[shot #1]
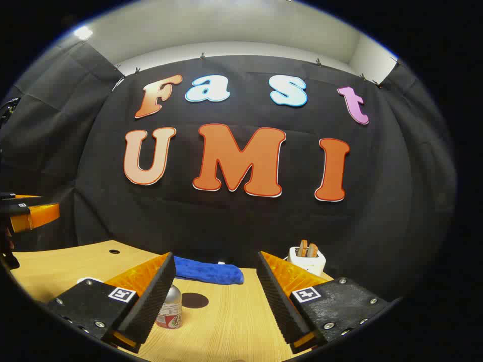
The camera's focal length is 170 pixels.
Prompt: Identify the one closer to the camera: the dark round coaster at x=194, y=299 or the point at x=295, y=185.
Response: the dark round coaster at x=194, y=299

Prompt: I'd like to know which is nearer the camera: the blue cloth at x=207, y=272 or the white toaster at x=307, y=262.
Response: the white toaster

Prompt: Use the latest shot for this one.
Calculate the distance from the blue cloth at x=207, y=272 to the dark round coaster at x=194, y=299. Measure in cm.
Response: around 17.0 cm

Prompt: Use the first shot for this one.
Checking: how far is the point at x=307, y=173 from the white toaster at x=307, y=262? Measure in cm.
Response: around 39.3 cm

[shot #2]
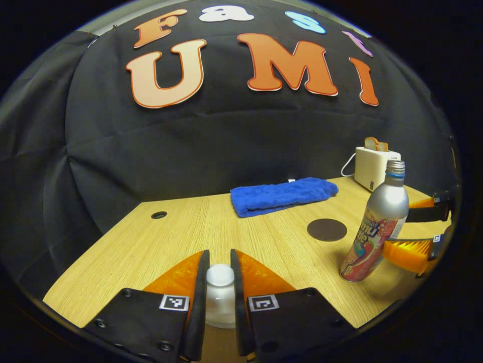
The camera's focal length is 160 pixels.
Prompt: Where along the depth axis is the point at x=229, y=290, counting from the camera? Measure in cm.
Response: around 8.5 cm

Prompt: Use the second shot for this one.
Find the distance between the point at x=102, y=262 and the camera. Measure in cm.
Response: around 21.0 cm

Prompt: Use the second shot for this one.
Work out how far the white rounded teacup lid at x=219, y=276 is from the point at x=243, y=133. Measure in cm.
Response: around 50.5 cm

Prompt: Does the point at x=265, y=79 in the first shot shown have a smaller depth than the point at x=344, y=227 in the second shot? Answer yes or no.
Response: no

